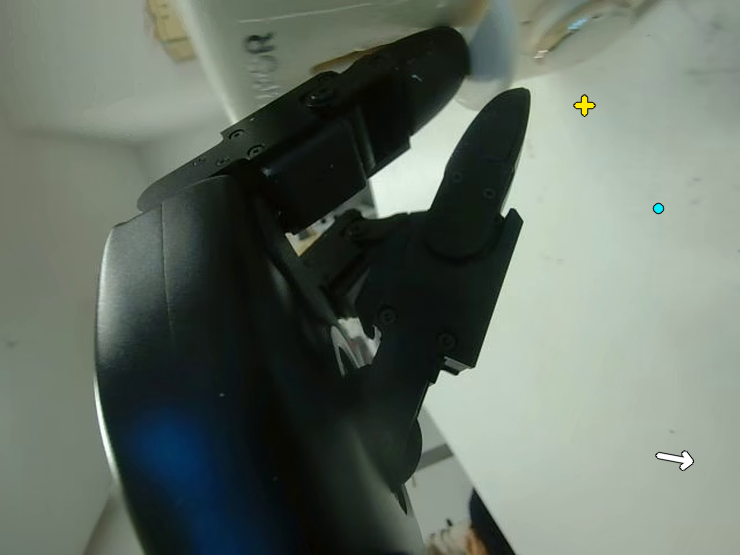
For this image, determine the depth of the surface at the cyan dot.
6.3 in
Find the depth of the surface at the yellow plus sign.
6.9 in
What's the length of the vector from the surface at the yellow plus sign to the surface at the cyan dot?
2.5 in
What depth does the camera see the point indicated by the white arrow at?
7.4 in
